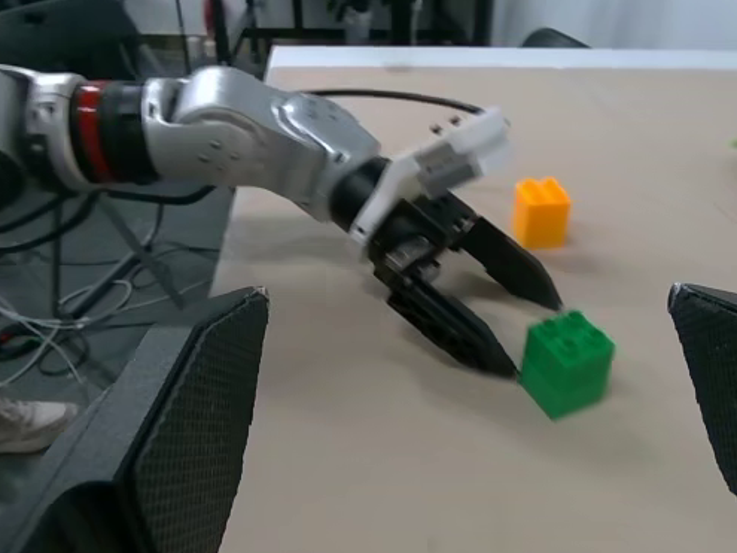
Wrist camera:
Question: Could you tell me whether the yellow-orange cube would fit into a gap 2 cm wide? (yes/no)
Answer: No

